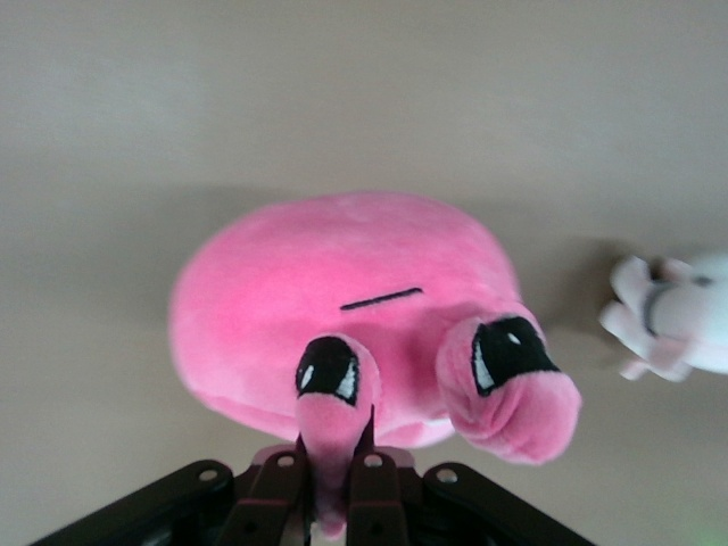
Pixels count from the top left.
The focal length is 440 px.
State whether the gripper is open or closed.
The gripper is closed on part of the pink plush.
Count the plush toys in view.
There are two plush toys in view.
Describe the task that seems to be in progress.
The gripper seems to be picking up or moving a pink plush toy by one of its eye stalks.
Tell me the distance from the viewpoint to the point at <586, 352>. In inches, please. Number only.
21.3
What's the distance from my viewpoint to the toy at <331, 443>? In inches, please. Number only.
4.9
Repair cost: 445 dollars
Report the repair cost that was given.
The repair cost is 445 dollars.
